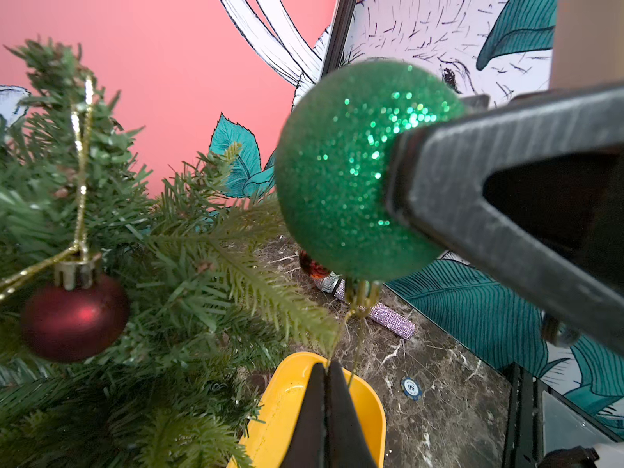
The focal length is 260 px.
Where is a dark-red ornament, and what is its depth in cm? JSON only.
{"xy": [73, 322], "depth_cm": 8.2}
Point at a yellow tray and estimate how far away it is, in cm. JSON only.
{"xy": [266, 441], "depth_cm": 34.7}
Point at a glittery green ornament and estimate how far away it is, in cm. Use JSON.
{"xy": [373, 100], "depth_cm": 5.1}
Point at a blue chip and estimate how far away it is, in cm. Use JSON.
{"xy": [412, 390], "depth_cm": 47.5}
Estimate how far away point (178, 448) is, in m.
0.136
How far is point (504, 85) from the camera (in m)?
0.507
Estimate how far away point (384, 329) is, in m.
0.575
